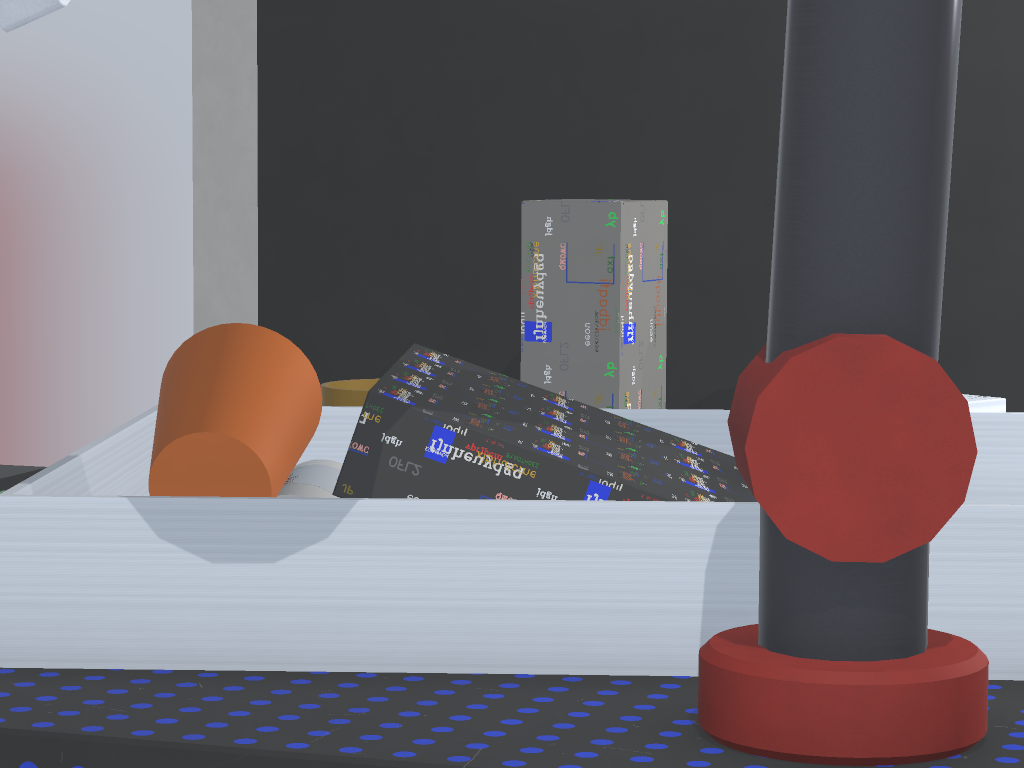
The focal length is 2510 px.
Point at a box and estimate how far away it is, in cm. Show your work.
Pixel: (595, 300)
Endpoints: (521, 304), (666, 304)
Size in the image = 666 − 521 = 145 px
Real size ≈ 9.9 cm
Depth = focal length × real size / size in the image = 2510 × 9.9 / 145 = 171.4 cm
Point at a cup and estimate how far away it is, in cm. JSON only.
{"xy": [233, 414], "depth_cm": 113.0}
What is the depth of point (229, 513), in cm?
107.9
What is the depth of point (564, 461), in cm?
112.8
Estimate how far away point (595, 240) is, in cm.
157.8
